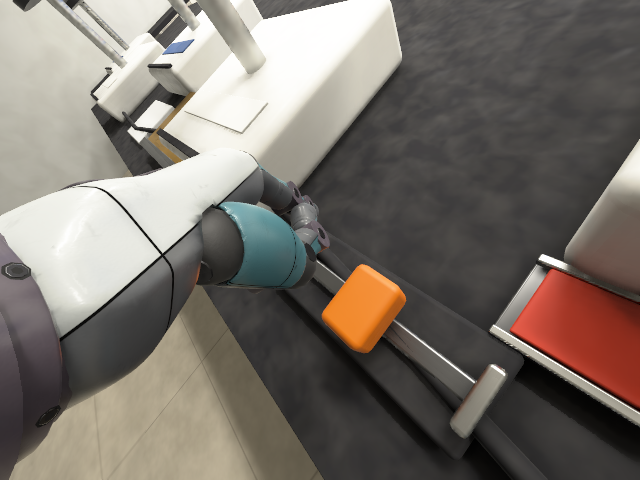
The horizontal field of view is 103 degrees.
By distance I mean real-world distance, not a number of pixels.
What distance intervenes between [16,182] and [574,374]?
5.38m

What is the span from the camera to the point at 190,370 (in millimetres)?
1609

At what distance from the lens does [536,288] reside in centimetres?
28.9

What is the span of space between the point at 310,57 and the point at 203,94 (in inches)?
14.87

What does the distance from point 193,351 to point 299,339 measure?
1.59 meters

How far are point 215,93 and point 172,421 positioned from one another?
5.829 ft

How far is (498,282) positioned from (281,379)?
0.34 meters

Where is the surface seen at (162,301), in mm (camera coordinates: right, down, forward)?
(-44, 17, 71)

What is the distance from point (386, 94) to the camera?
23.57 inches

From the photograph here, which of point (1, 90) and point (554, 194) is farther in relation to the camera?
point (1, 90)

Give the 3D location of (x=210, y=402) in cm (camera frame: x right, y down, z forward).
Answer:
(-61.9, 91.9, 143.6)

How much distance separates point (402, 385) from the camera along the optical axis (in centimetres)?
29.8

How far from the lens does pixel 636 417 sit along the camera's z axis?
210 millimetres

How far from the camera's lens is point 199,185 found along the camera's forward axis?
94 mm

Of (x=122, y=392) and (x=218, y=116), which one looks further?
(x=122, y=392)

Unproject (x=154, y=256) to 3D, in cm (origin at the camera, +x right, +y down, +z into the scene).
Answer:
(-4.5, 0.5, 7.0)

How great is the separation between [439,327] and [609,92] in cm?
42.6

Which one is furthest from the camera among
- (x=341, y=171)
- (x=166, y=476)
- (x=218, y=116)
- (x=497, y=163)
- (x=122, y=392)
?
(x=122, y=392)

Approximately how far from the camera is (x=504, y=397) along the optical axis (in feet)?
0.90

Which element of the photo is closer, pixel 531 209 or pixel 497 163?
pixel 531 209

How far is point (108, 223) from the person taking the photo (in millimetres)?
64

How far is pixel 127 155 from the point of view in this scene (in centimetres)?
138.6

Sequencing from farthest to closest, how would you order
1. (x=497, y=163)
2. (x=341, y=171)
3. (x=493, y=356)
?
1. (x=341, y=171)
2. (x=497, y=163)
3. (x=493, y=356)
